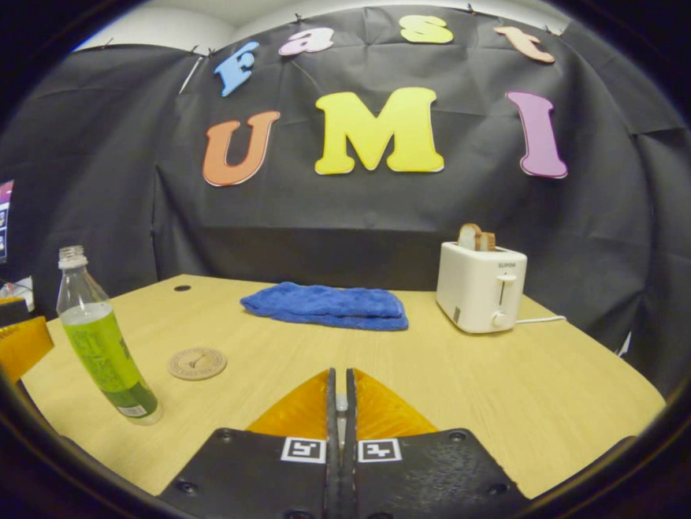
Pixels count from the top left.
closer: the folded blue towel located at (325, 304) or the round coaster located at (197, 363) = the round coaster
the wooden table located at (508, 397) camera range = 21.6 centimetres
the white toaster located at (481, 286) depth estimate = 38.9 centimetres
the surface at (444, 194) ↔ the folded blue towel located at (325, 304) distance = 42.4 centimetres
